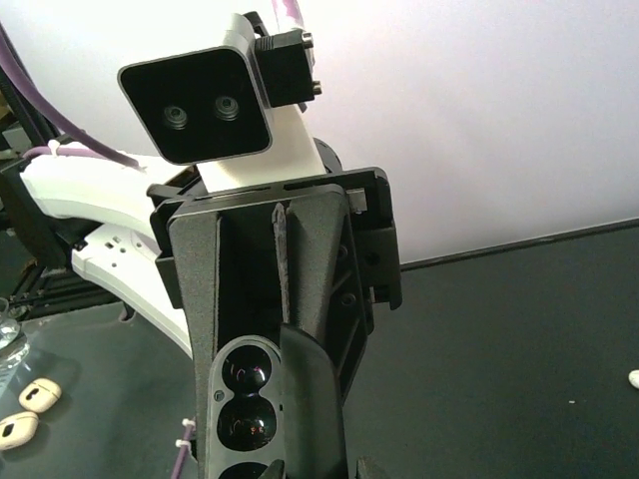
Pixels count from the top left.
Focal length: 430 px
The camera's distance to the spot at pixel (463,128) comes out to 649 mm.
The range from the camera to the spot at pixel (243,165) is 181 mm.
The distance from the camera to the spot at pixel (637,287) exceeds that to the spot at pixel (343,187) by 431 mm.
